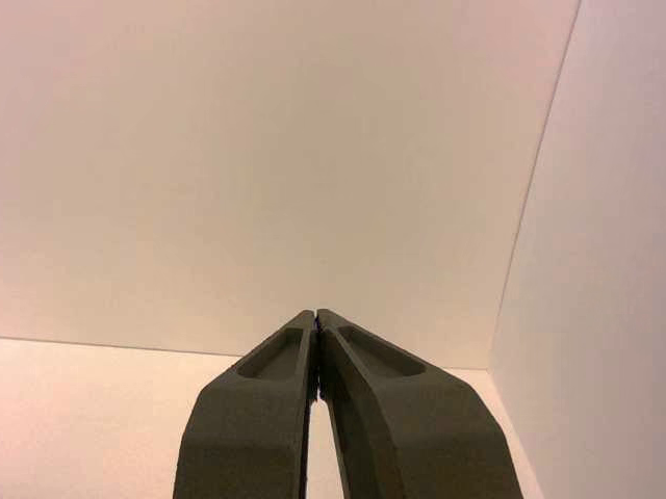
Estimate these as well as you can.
Query: Not the pixel distance, the real one: how far is the spot at <456, 317> from the spot at <463, 299>? A rough figure will do. Write numbers in words.
Result: Three centimetres
Query: Work out whether the spot at <574, 98> or the spot at <463, 299> is the more distant one.
Result: The spot at <463, 299>
Query: What's the camera depth reading for the spot at <164, 96>? A rough figure will do. Write numbers in words.
Result: Fifty-three centimetres
Query: depth of the spot at <609, 150>
A rough figure will do. Write numbers in words.
Result: Forty-eight centimetres
Query: Tell me the distance from the viewpoint to the spot at <456, 317>. A rough figure will do. Write numbers in words.
Result: Sixty-nine centimetres
